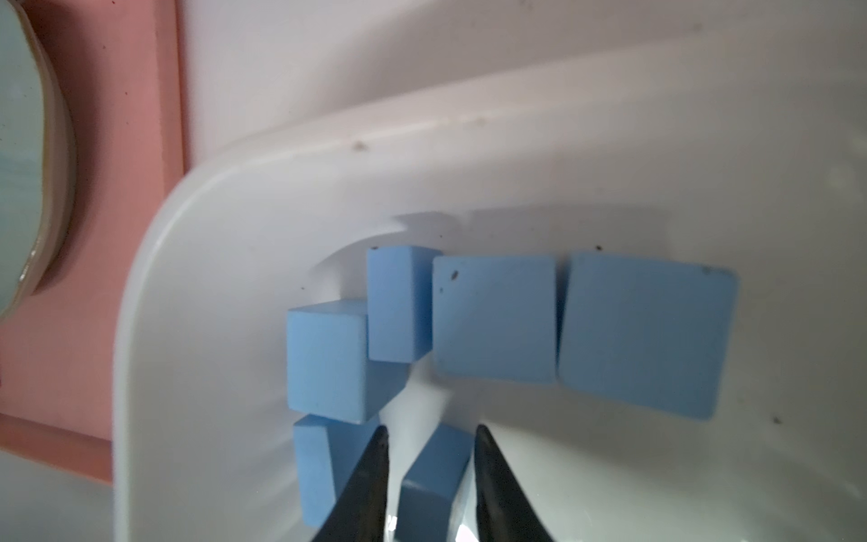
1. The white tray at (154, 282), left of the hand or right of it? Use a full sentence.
Horizontally, the white tray at (154, 282) is offset from the gripper to the left.
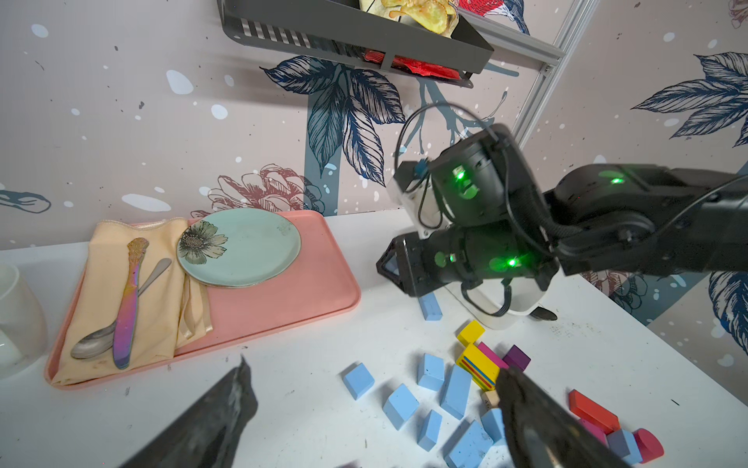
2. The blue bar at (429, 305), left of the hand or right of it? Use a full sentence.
Horizontally, the blue bar at (429, 305) is offset from the gripper to the right.
